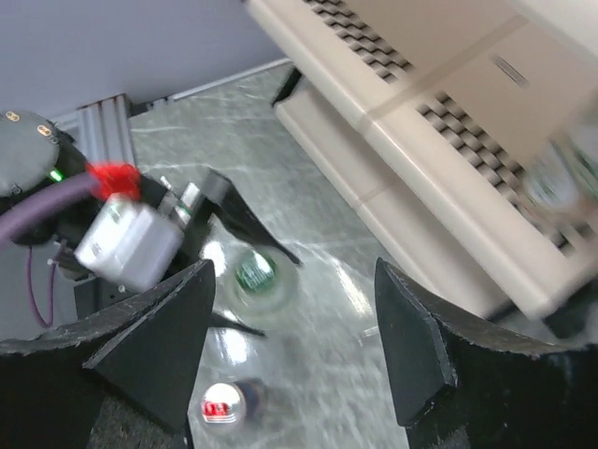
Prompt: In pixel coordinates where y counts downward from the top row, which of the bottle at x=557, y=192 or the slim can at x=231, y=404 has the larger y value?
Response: The slim can

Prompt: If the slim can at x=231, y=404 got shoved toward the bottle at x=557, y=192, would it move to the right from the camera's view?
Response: Yes

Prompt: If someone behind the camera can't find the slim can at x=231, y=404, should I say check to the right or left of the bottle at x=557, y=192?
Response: Left

